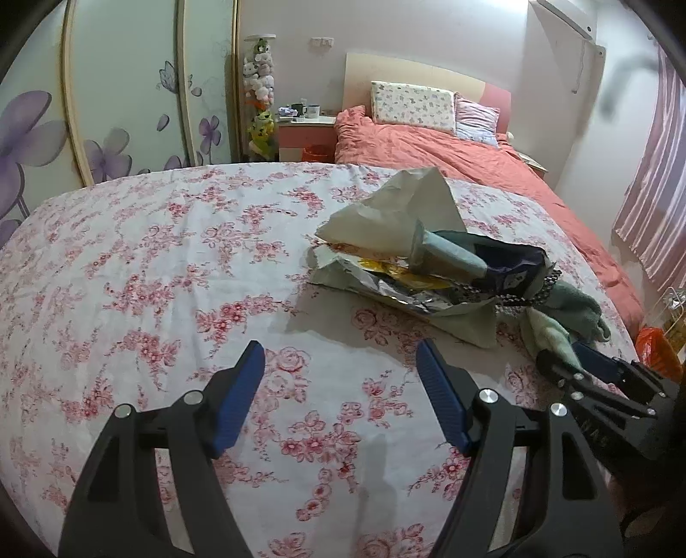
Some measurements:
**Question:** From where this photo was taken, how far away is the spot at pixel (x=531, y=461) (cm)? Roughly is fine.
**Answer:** Roughly 5 centimetres from the viewpoint.

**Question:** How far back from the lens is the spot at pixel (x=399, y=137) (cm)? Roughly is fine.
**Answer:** It's about 140 centimetres away.

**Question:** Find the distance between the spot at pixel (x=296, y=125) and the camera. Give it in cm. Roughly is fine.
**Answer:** Approximately 162 centimetres.

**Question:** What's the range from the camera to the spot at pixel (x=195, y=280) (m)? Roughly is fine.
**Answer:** 0.19 metres, roughly.

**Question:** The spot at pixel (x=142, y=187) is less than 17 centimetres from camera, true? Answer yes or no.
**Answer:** No

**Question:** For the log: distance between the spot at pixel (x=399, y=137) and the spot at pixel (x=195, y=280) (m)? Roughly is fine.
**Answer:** ~1.55 metres

